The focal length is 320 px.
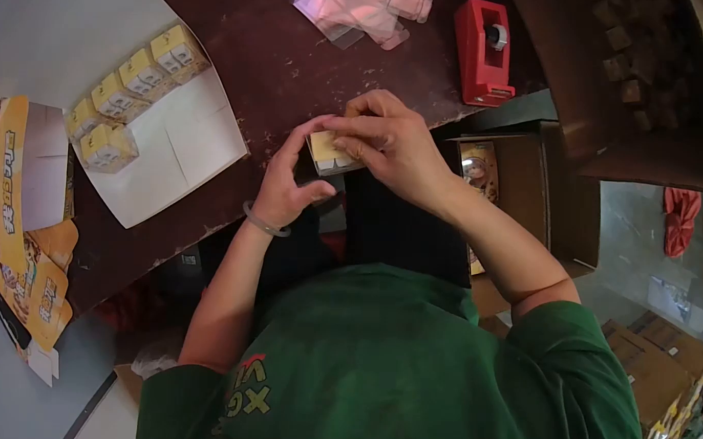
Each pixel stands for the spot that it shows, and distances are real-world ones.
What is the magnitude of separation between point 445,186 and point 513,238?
104 millimetres

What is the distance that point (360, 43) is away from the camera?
0.385m

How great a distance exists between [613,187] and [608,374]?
134.7cm

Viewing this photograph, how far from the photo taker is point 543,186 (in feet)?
2.109

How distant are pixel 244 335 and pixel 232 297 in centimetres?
4.9

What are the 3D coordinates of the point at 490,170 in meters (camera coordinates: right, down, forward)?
(0.390, -0.143, 0.819)

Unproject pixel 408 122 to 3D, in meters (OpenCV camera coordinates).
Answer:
(0.052, -0.090, 0.275)

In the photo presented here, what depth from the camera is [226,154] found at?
1.232 ft

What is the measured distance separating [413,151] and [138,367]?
76.6 centimetres

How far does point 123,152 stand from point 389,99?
13.55 inches

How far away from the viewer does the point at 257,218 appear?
351 millimetres

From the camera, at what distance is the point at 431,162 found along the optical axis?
0.285 metres

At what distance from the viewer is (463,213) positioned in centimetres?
29.8

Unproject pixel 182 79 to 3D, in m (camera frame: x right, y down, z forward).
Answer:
(-0.226, -0.193, 0.349)

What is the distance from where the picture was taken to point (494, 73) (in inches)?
14.18

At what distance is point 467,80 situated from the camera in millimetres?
384

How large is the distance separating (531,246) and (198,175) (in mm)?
418

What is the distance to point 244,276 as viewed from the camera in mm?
355
